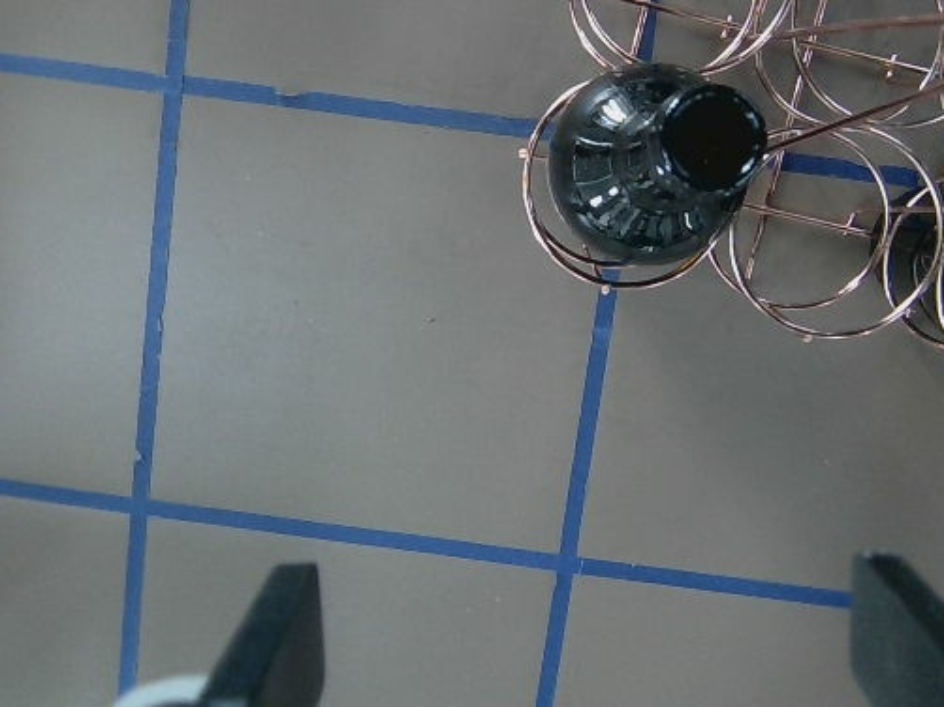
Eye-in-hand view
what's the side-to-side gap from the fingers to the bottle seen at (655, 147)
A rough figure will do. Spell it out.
Right: two centimetres
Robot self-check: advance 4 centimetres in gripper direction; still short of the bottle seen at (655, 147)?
Yes
